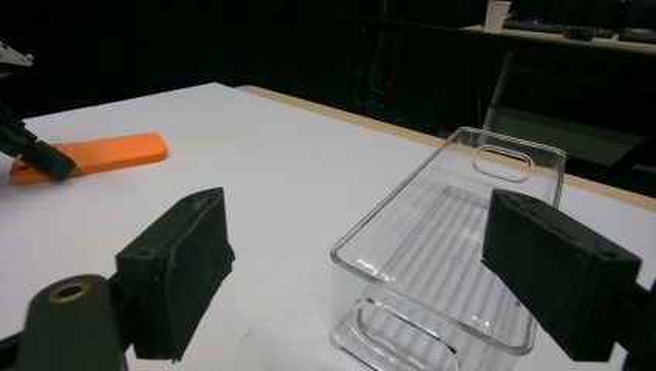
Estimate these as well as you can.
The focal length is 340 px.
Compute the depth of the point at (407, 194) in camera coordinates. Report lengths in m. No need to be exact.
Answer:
0.26
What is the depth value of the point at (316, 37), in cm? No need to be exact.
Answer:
160
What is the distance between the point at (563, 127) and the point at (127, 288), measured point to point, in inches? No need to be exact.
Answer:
70
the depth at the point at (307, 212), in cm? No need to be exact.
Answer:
34
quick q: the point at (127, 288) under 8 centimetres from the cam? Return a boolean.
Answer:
True
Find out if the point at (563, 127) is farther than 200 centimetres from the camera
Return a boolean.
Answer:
False
